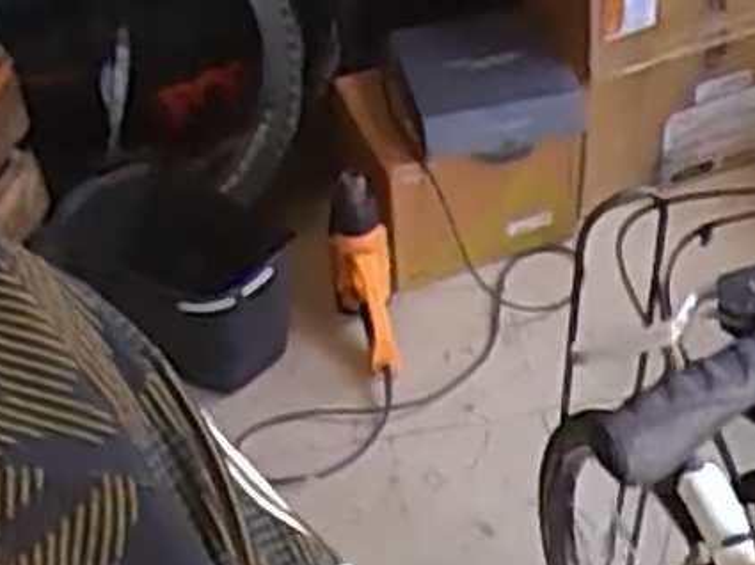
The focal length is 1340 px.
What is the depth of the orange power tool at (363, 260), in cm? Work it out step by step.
Edges: (351, 170), (373, 373)
Actual size across the line of sight ≈ 29.7 cm
Size in pixels = √((373 − 351)² + (373 − 170)²) = 204 px
Distance = focal length × actual size ÷ size in pixels = 1340 × 29.7 ÷ 204 = 195.1 cm
